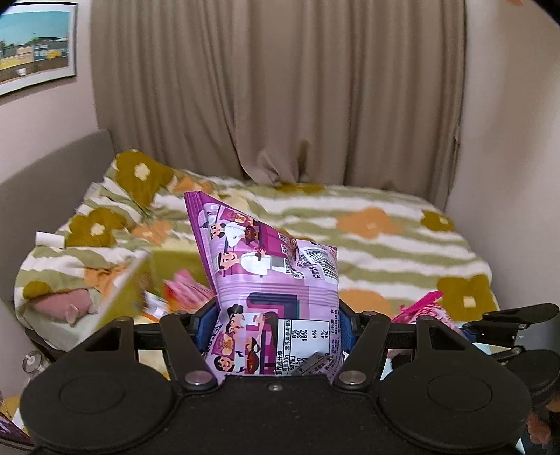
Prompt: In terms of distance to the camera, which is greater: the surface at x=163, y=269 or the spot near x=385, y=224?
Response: The spot near x=385, y=224

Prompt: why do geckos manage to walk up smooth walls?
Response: Their toe pads are covered in tiny hairs that cling to surfaces through weak molecular forces.

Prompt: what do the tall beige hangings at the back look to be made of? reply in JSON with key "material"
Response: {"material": "fabric"}

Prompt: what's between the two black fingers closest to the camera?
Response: a shiny purple packet

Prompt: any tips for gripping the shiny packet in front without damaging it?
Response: Squeeze it gently so it doesn't burst or get its contents crushed.

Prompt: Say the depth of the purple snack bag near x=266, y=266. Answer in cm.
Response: 11.8 centimeters

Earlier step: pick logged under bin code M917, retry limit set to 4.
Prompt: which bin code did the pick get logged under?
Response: bin code M917

